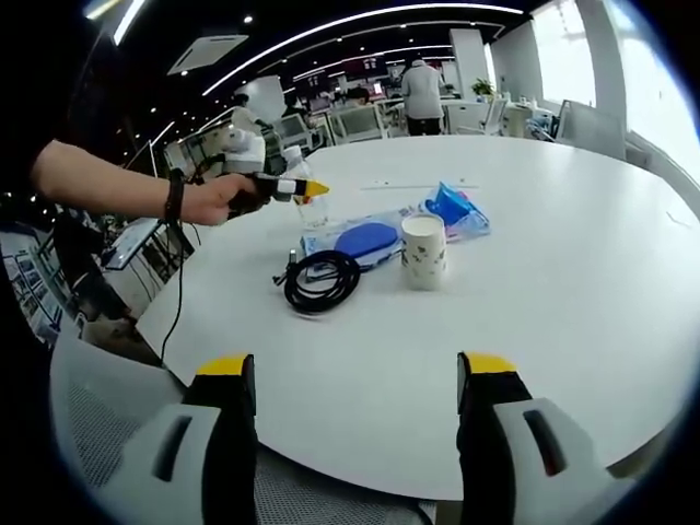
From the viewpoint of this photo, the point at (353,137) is 219 cm away.
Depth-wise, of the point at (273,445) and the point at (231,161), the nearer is the point at (273,445).
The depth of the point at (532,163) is 52 cm.
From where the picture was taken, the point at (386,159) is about 74 cm away.
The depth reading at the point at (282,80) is 420 cm.
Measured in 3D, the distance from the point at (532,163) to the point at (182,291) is 104 cm.
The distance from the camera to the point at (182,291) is 42 cm.
